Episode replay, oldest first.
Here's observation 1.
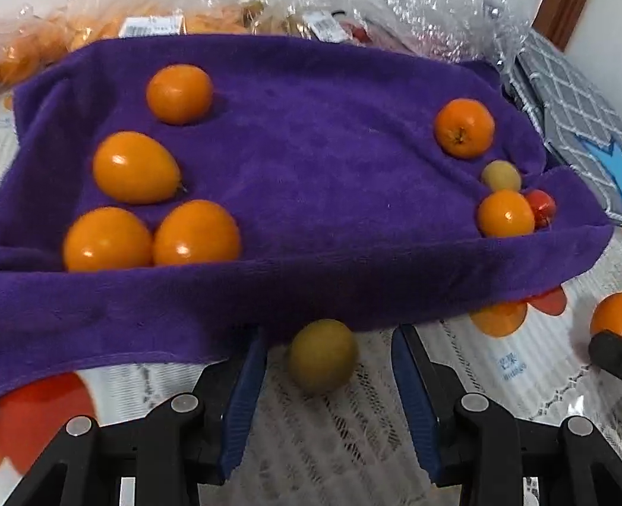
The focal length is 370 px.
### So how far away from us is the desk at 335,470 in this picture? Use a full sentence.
The desk at 335,470 has a depth from the camera of 10.9 cm.

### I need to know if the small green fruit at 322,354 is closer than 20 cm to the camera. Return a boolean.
True

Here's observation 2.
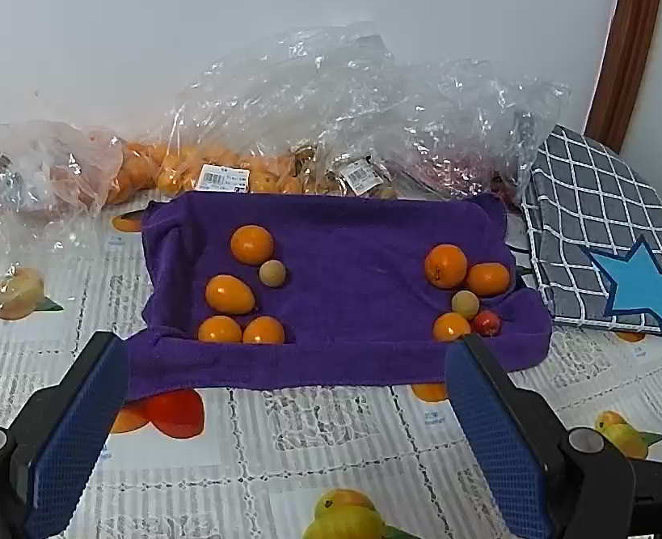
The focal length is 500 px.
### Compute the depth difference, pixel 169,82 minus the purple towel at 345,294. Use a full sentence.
The camera's distance to pixel 169,82 is greater than its distance to the purple towel at 345,294 by 10.2 cm.

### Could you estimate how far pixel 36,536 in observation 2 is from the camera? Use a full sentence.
Measured from the camera, pixel 36,536 in observation 2 is 6.2 cm away.

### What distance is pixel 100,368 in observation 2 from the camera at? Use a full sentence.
Pixel 100,368 in observation 2 lies at roughly 9.6 cm from the camera.

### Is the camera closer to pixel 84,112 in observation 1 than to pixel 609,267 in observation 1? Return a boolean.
True

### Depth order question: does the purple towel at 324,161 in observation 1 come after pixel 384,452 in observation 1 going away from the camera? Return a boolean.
True

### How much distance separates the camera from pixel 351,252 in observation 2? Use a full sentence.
The distance between the lens and pixel 351,252 in observation 2 is 51.1 cm.

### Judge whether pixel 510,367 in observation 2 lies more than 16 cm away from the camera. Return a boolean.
True

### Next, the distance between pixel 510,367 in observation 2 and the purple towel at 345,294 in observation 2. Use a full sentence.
The actual distance between pixel 510,367 in observation 2 and the purple towel at 345,294 in observation 2 is close to 16.5 cm.

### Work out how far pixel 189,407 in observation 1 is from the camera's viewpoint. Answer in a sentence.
The distance between the camera and pixel 189,407 in observation 1 comes out to 7.5 cm.

